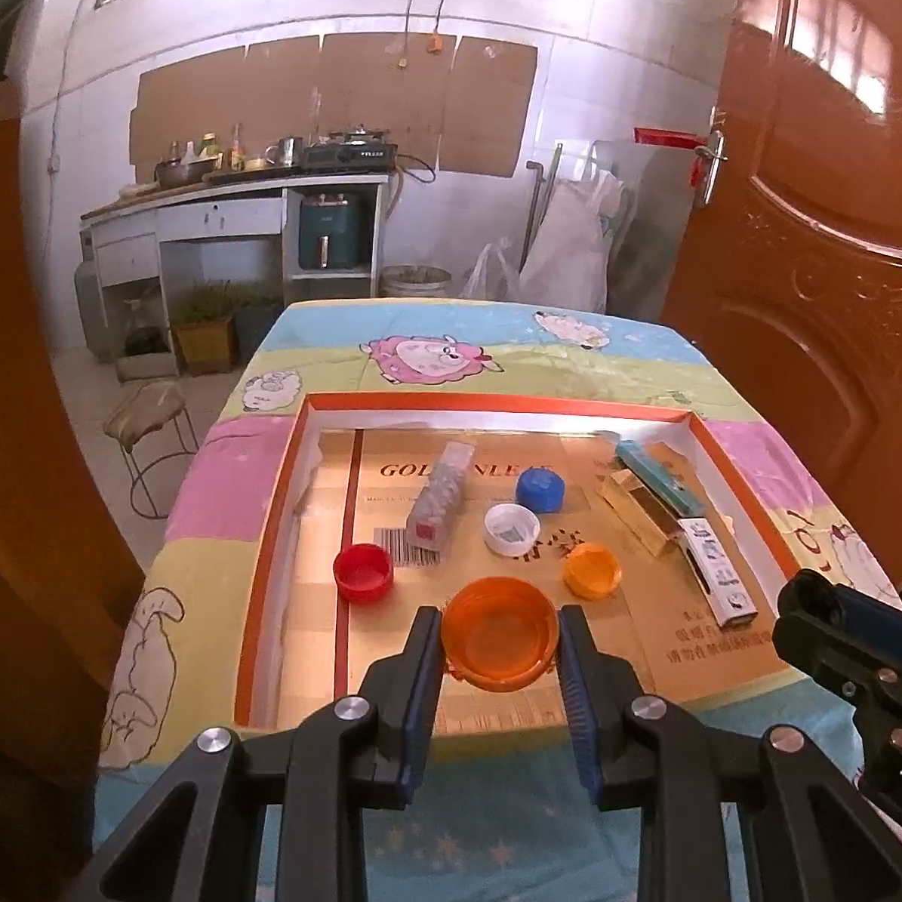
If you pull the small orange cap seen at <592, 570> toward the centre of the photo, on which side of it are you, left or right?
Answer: left
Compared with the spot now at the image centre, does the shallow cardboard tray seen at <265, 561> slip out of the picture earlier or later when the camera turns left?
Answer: later
